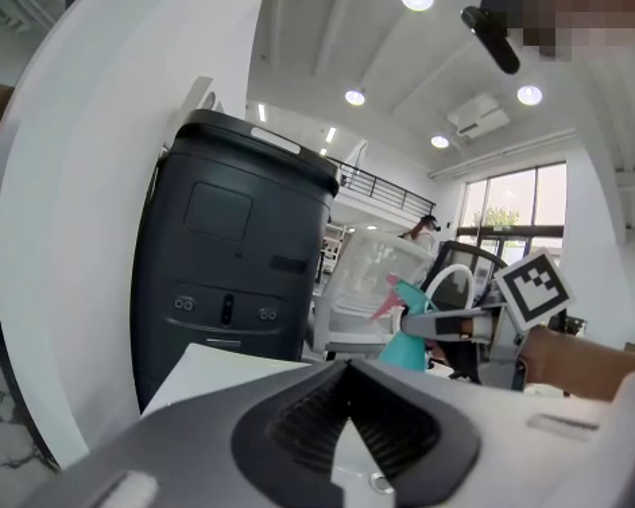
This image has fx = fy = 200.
Which one's further back, point <529, 205> or the dark bin at pixel <228, 276>? Answer: point <529, 205>
Compute the depth of point <394, 171> in camera coordinates. A rough figure will do. Don't use digits. Answer: six hundred twenty-four centimetres
If I'm looking through this camera, how far away is point <221, 376>? A rough figure will do. Don't use digits. Answer: thirty-three centimetres
What's the depth to point <351, 196>? A rough figure will do. Don't use digits. Answer: six hundred twenty-eight centimetres
How far is point <390, 227> from where the picture was taken? A rough figure will do. Don't use digits. Answer: six hundred fifty-eight centimetres
Say which is nearer to the lens: point <444, 159> or point <397, 297>. Answer: point <397, 297>
If you measured straight from point <351, 196> to point <221, 376> with a ruler, what would you get? A rough figure will do. Don't use digits. Answer: six hundred forty-two centimetres
How much distance lies between point <397, 297> and the dark bin at pixel <228, 276>, point to point? A rough figure will do. Don't use digits. Answer: forty-four centimetres
